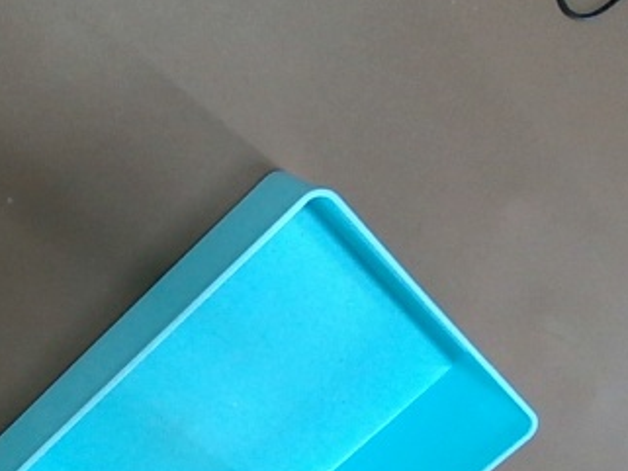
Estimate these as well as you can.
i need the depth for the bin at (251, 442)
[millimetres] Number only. 583
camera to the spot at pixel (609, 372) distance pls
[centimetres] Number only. 66
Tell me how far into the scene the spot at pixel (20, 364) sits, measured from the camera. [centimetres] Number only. 51
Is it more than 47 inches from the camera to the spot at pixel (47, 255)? no
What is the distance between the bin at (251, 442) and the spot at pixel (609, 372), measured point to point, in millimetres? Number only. 306
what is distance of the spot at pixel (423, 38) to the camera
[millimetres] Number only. 530
